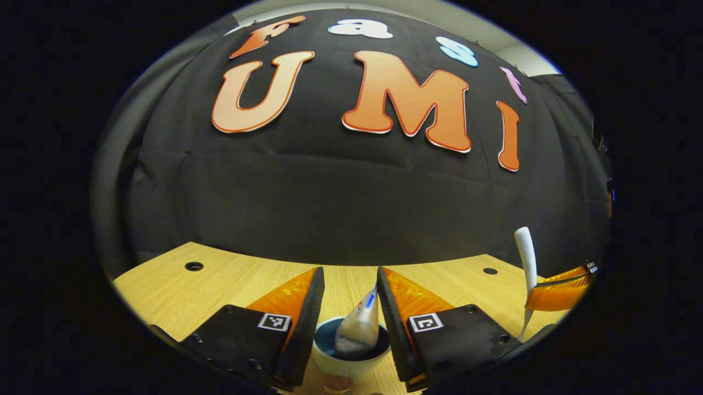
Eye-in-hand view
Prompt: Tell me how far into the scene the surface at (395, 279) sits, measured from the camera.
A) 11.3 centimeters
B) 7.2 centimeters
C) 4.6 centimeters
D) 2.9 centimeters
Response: A

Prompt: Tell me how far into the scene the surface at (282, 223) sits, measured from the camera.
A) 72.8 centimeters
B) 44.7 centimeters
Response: B

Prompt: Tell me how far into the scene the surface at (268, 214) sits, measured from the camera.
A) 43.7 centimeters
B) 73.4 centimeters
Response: A

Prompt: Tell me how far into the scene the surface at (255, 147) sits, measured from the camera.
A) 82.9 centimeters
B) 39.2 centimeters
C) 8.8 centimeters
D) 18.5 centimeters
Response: B

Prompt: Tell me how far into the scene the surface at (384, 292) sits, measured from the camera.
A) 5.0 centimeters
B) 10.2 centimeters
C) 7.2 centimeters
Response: B

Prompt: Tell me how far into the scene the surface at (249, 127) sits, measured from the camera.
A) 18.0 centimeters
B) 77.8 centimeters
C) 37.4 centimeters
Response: C

